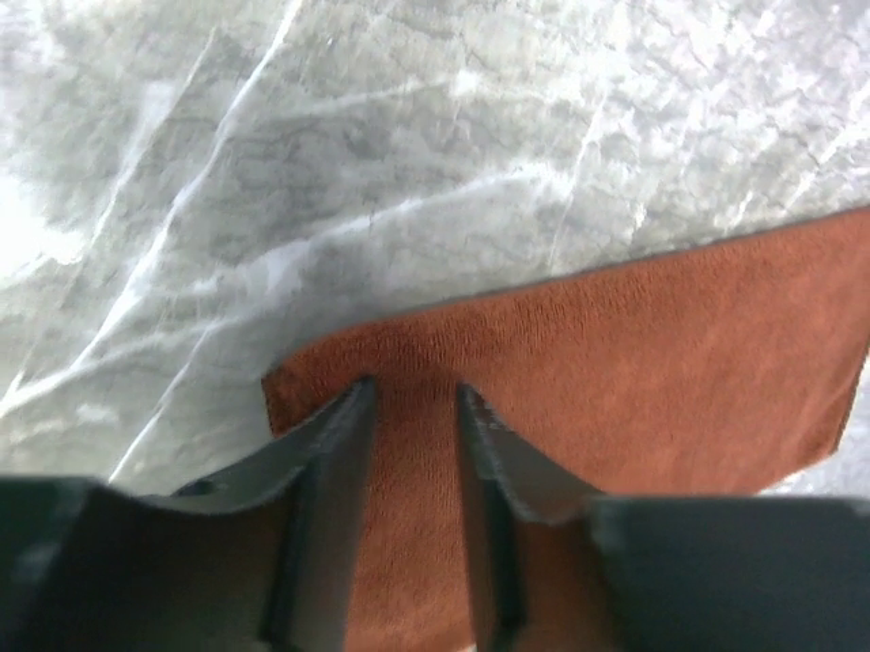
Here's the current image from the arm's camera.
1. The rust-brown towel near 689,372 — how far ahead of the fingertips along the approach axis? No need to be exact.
5 cm
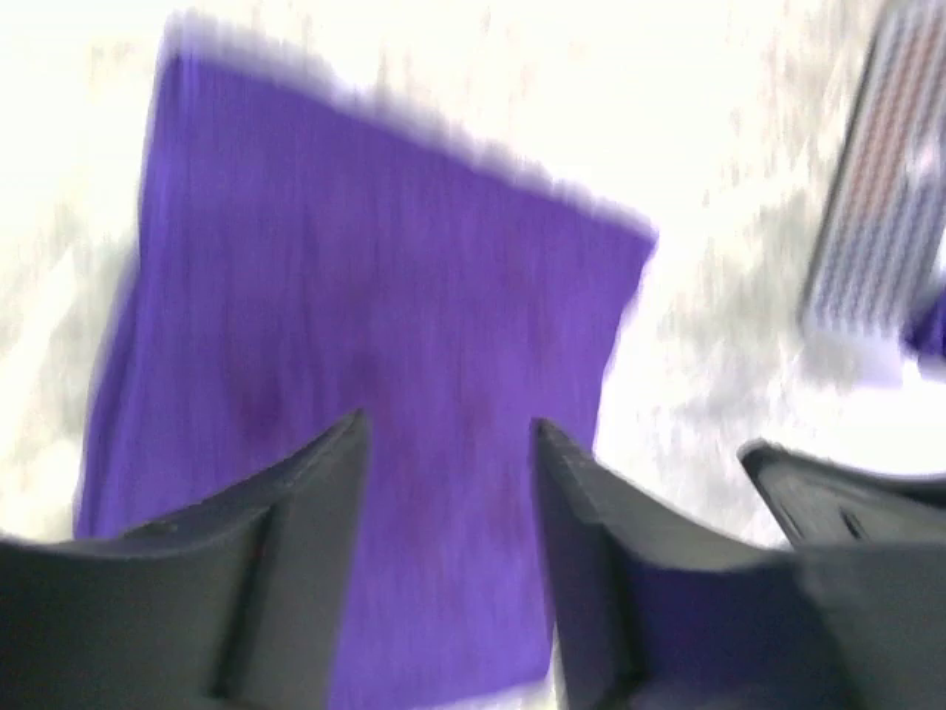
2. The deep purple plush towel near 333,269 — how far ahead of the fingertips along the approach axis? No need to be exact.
11 cm
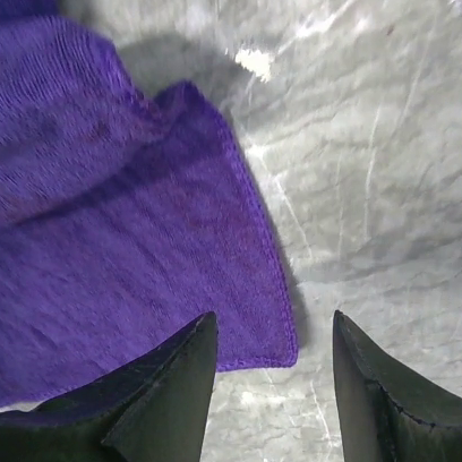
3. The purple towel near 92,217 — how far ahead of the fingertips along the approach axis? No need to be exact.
6 cm
